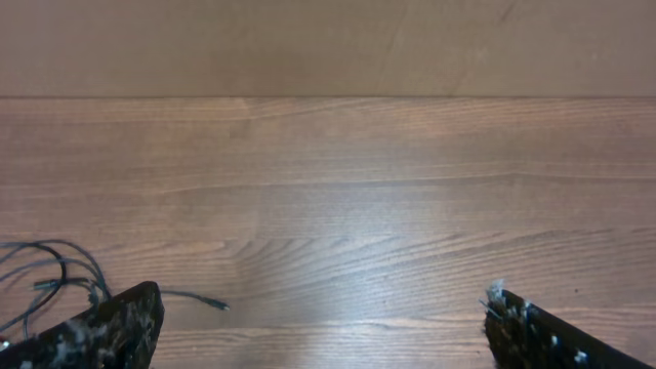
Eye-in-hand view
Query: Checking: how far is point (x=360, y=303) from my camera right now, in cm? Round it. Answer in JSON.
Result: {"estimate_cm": 49}
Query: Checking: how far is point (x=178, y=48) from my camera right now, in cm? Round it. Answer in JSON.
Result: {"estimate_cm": 48}
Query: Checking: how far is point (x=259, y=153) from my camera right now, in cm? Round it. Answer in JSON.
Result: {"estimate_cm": 56}
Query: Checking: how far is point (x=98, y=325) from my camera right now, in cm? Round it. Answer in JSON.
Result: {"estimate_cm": 7}
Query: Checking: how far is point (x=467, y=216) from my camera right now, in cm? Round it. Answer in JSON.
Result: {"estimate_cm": 54}
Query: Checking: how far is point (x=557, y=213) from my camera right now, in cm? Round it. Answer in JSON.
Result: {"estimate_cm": 56}
